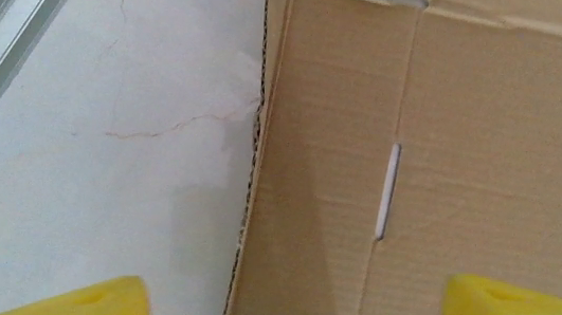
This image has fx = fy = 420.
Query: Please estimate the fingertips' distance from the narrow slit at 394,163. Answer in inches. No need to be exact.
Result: 3
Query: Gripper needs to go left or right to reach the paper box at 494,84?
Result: right
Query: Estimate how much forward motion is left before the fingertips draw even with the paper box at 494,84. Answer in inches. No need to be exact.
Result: 4
